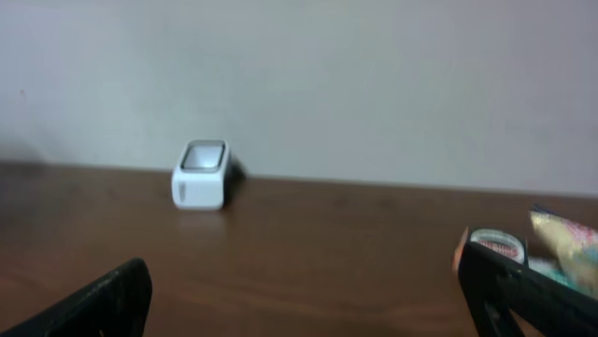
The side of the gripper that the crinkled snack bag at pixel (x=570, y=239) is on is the right.
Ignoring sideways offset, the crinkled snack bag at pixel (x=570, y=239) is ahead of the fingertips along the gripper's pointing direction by 19.5 cm.
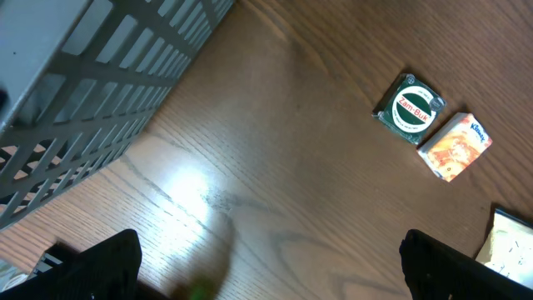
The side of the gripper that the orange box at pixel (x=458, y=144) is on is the right.
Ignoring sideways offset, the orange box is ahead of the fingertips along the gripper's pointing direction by 22.9 cm.
